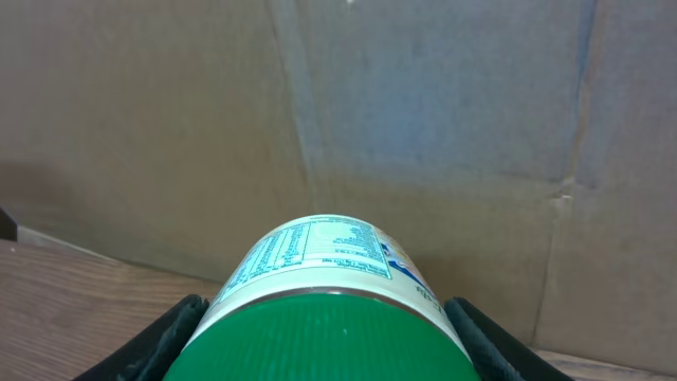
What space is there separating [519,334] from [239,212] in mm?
212

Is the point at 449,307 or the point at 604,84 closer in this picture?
the point at 449,307

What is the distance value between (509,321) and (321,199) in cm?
14.2

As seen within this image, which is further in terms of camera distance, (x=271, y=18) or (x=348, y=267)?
(x=271, y=18)

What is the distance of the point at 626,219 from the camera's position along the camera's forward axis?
0.526 feet

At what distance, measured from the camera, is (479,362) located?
72mm

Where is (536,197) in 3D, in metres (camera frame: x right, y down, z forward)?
(0.101, 0.004, 0.171)

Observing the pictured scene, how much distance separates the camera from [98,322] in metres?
0.306

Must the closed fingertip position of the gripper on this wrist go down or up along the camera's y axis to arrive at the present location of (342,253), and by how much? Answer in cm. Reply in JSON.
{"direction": "up", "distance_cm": 2.0}

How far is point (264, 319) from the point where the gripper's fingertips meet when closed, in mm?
35

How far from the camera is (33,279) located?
38.6 cm

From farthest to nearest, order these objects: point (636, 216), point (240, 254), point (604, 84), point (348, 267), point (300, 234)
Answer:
point (240, 254), point (636, 216), point (604, 84), point (300, 234), point (348, 267)

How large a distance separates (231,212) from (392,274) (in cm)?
21.3

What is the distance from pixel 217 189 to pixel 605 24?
9.58 inches

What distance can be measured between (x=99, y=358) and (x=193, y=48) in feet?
0.821

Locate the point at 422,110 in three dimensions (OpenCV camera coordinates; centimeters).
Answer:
(4.3, -3.9, 17.0)

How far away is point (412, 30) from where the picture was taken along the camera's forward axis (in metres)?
0.154

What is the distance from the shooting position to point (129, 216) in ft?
1.172

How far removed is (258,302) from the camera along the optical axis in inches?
2.69

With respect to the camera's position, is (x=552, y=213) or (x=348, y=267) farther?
(x=552, y=213)

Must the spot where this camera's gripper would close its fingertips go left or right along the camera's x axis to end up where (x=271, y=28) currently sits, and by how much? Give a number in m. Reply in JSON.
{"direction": "left", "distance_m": 0.033}

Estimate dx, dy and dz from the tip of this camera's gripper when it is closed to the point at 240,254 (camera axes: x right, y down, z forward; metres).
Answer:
(-0.081, 0.022, 0.201)

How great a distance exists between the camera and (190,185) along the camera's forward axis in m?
0.276

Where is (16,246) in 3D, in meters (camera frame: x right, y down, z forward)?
(-0.439, 0.078, 0.468)

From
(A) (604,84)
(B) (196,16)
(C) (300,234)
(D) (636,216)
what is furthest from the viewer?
(B) (196,16)

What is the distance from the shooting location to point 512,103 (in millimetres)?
154

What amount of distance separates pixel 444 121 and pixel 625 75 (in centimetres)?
7.1
